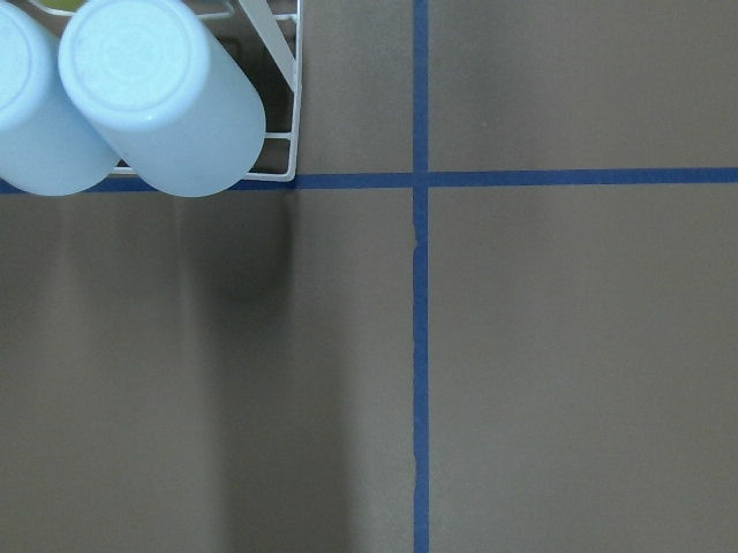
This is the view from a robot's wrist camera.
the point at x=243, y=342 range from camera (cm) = 35.5
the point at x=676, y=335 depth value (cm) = 33.9
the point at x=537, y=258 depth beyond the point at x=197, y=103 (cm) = 13.8
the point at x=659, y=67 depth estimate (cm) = 34.3
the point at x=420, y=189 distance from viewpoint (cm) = 35.0
